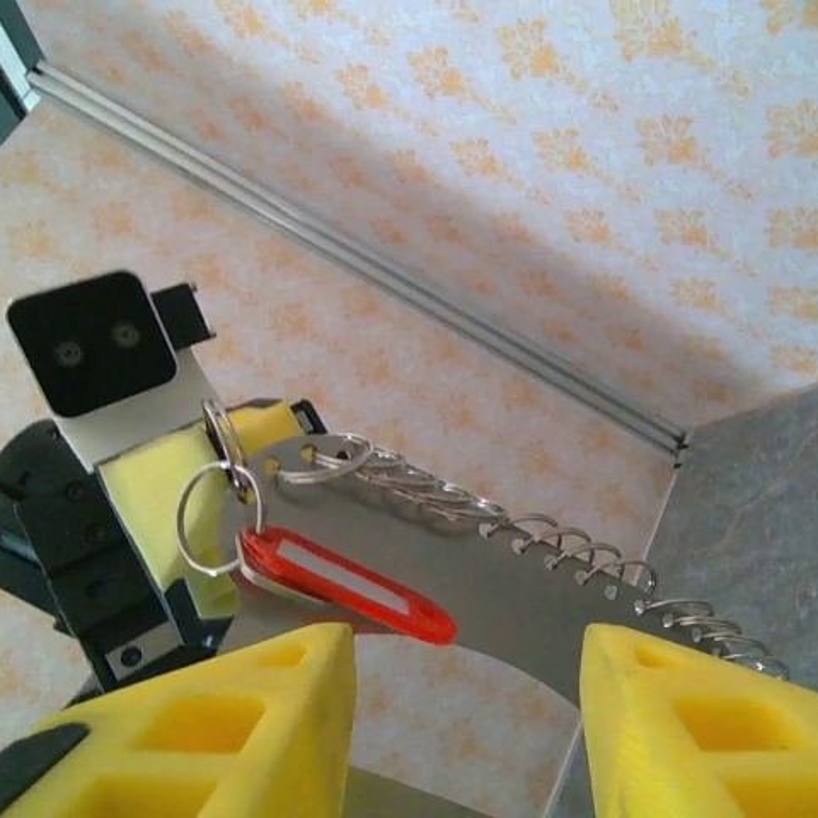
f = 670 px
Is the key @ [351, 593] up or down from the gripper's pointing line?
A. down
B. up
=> A
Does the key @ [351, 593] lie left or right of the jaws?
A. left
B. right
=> A
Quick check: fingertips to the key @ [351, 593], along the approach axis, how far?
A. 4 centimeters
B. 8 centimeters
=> A
